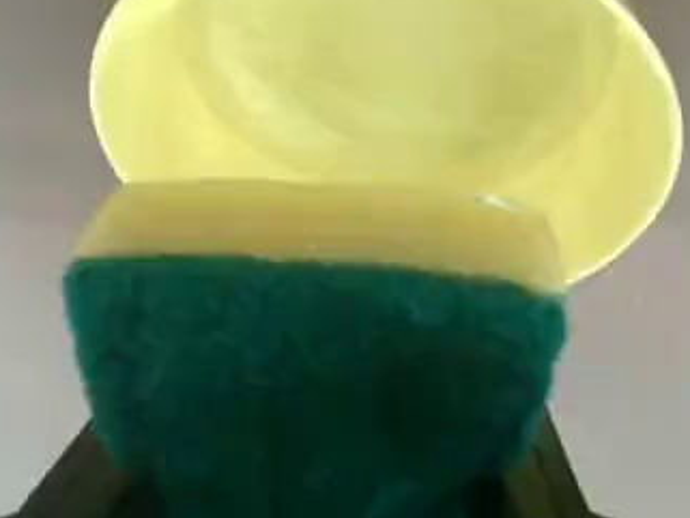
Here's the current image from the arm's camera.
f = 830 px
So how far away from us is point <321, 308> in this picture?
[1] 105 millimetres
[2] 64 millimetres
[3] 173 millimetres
[1]
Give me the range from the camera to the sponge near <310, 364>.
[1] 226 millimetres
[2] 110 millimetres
[2]
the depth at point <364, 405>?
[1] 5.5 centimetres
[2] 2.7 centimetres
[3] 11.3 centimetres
[3]
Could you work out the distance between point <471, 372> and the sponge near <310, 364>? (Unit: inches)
0.8 inches
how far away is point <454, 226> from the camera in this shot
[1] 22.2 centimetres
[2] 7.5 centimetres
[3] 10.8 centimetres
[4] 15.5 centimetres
[3]
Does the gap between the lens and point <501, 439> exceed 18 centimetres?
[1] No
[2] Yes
[1]
